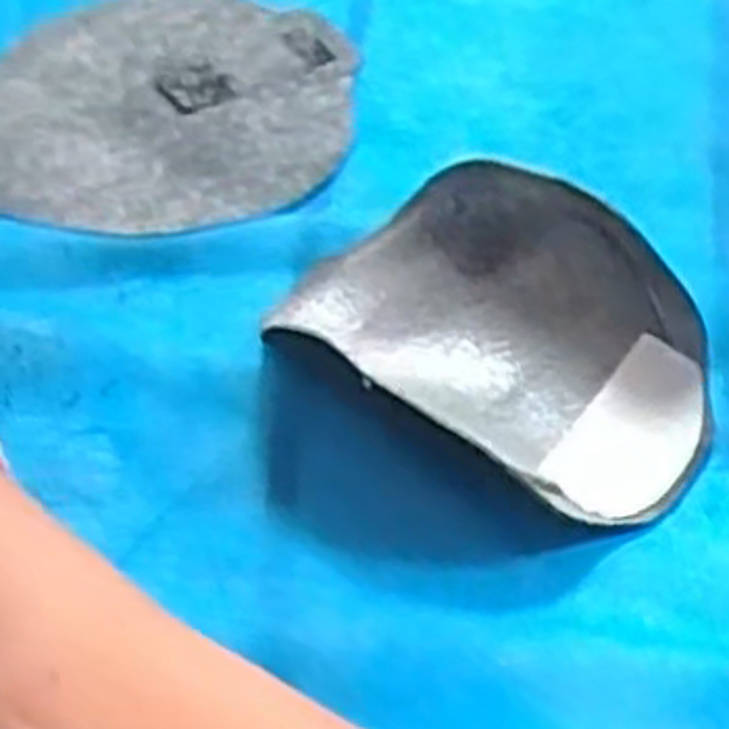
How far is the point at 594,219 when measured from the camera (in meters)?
0.439

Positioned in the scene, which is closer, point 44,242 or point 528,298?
point 528,298

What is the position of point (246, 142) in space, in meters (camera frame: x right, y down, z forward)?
(-0.044, -0.082, 0.543)

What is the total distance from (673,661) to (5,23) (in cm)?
41.2

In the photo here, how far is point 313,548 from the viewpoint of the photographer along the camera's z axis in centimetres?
41.1

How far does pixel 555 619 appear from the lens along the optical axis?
0.381 metres

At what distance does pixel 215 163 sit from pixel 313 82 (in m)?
0.060

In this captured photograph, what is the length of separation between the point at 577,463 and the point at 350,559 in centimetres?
7.3

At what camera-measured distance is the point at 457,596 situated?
0.390 metres

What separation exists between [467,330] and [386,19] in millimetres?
205

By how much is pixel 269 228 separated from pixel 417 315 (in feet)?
0.243

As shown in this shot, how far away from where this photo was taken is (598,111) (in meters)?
0.560

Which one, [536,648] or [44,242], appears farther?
[44,242]

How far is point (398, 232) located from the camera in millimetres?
480

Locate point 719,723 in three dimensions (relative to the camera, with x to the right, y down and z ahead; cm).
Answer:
(9.0, 9.1, 35.0)

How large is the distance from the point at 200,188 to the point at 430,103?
10.1 cm

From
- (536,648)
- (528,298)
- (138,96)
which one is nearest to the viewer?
(536,648)

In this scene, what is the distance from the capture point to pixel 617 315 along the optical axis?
43.6cm

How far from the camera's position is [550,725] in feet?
1.171

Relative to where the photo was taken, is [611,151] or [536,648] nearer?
[536,648]

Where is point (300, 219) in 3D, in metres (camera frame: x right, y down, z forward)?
(-0.022, -0.051, 0.511)

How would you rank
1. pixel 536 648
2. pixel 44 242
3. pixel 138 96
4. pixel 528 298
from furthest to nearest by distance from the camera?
pixel 138 96 > pixel 44 242 > pixel 528 298 > pixel 536 648

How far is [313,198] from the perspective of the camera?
0.518 m
